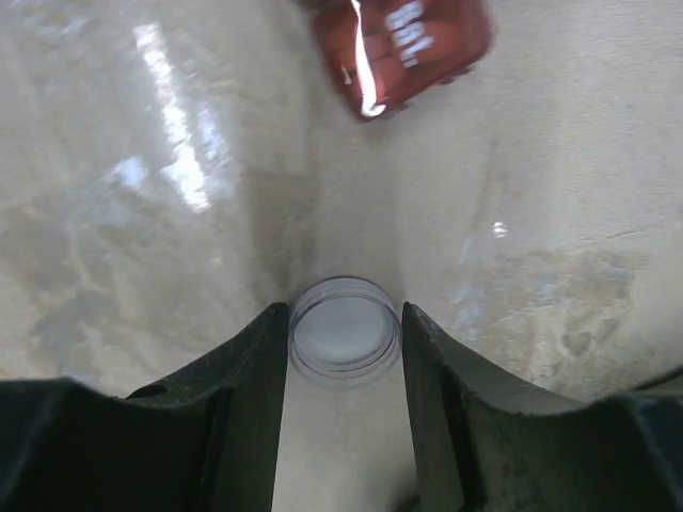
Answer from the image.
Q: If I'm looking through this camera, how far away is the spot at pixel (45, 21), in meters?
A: 0.106 meters
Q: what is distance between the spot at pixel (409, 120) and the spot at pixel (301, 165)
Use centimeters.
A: 3.6 centimeters
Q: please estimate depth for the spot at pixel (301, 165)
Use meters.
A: 0.130 meters
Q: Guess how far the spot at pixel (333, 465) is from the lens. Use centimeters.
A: 19.0 centimeters
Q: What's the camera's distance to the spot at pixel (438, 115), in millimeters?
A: 128 millimeters
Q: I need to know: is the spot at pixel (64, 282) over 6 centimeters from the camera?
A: Yep
